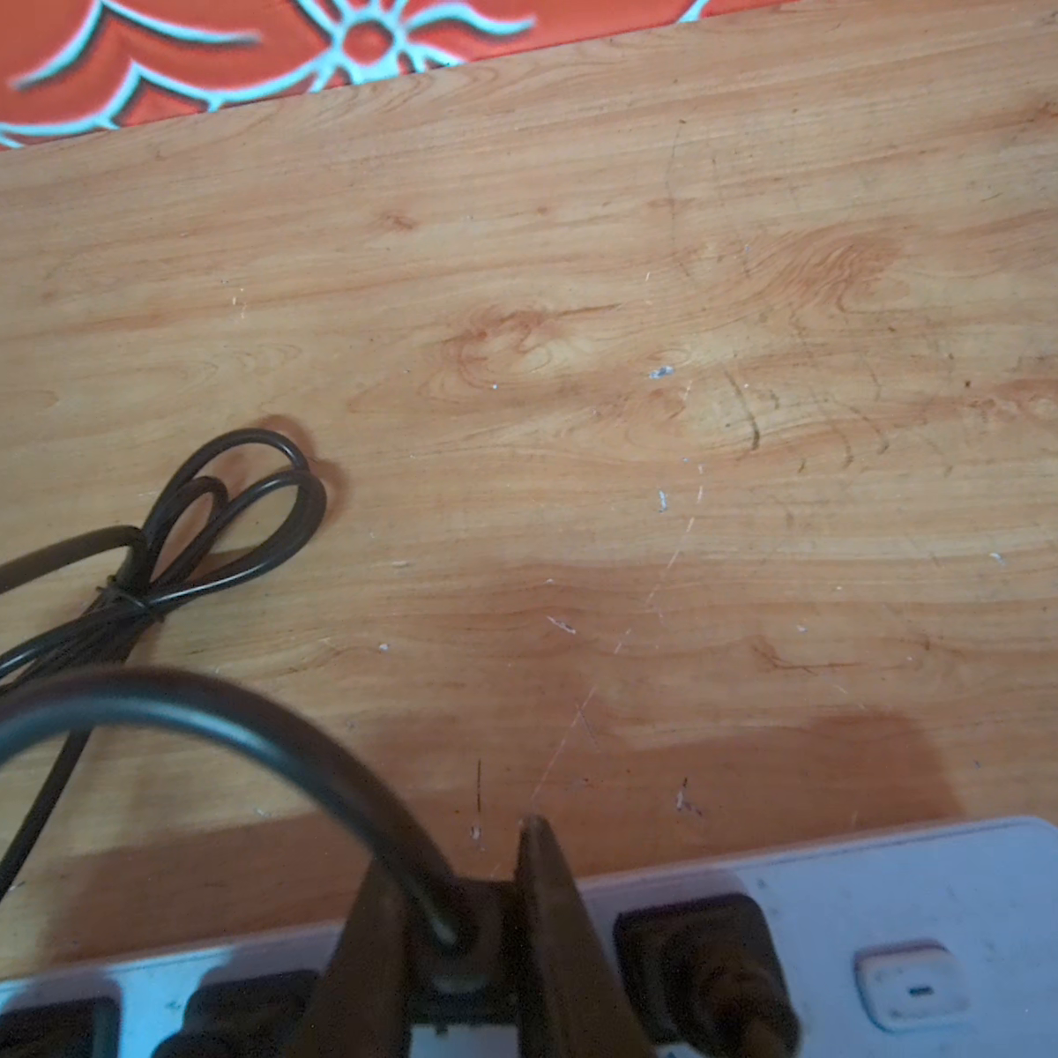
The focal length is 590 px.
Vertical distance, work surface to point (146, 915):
0.0 cm
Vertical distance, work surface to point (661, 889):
3.2 cm
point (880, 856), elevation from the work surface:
2.7 cm
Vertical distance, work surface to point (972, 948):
2.7 cm
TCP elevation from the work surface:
5.8 cm
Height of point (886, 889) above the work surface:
2.8 cm
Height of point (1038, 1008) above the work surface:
2.7 cm
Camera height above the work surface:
16.5 cm
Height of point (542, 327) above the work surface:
0.0 cm
